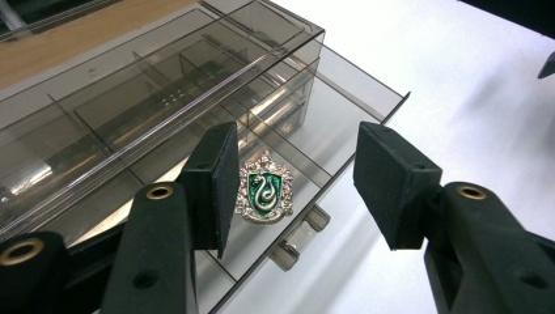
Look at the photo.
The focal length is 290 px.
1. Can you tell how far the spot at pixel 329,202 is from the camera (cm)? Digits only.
24.2
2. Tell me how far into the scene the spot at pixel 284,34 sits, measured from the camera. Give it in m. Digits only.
0.208
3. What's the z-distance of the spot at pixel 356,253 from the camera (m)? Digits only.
0.220
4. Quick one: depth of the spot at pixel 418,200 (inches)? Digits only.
3.1
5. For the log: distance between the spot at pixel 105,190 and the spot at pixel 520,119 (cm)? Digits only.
40.1
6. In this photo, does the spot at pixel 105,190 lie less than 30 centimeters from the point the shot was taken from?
Yes.
